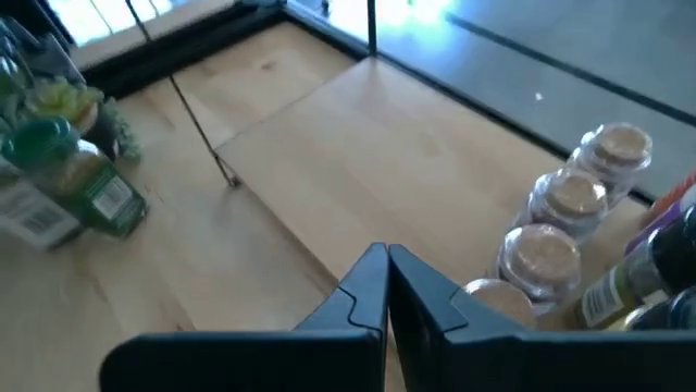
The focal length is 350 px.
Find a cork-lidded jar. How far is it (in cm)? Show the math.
Location: (537, 265)
Edges: (517, 287), (566, 233)
Span in the image = √((566 - 517)² + (287 - 233)²) = 73 px
Physical span ≈ 3.7 cm
Depth = focal length × physical span / span in the image = 350 × 3.7 / 73 = 17.7 cm
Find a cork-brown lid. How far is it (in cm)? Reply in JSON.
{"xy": [624, 142], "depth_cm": 21.1}
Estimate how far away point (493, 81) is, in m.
1.711
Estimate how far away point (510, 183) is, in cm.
27.0
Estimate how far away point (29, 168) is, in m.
0.245
